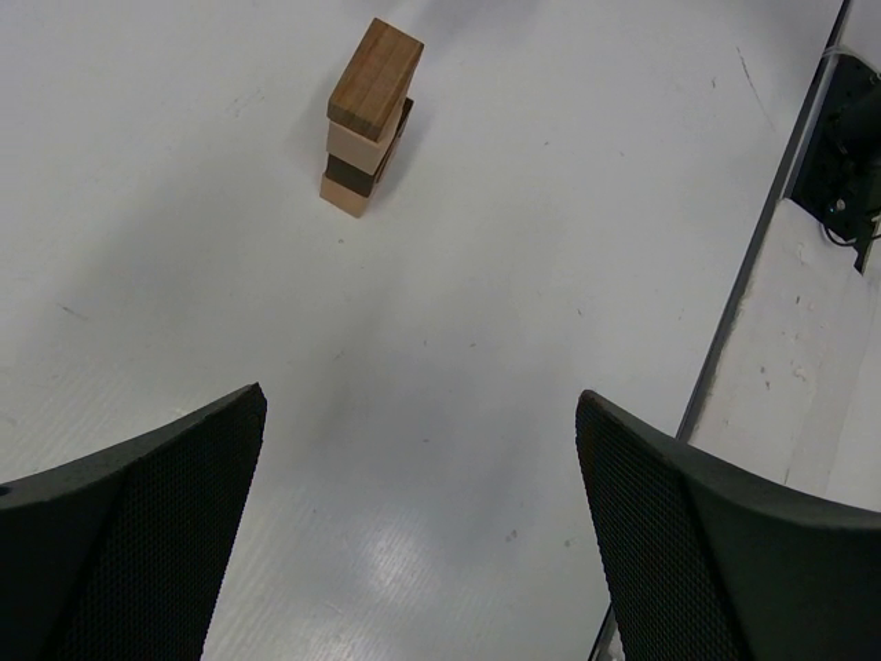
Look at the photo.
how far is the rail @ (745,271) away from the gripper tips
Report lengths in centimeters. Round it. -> Approx. 41 centimeters
